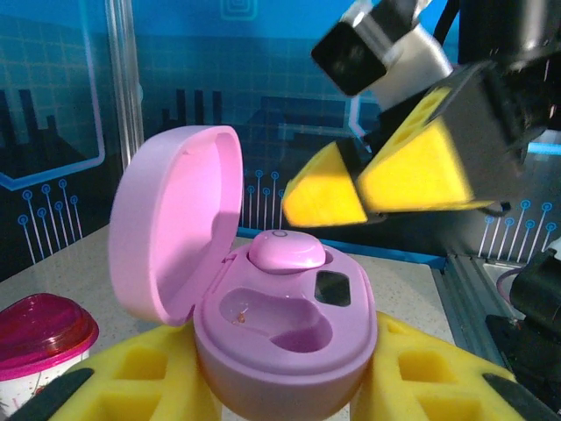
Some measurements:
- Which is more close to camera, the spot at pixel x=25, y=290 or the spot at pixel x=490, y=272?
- The spot at pixel x=25, y=290 is closest.
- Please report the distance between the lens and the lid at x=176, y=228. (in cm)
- Estimated at 8.2 centimeters.
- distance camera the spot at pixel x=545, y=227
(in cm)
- It's 65.3 centimeters away.
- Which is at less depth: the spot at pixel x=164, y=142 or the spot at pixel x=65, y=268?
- It looks like the spot at pixel x=164, y=142 is nearer.
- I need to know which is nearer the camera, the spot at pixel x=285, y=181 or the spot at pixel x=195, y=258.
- That's the spot at pixel x=195, y=258.
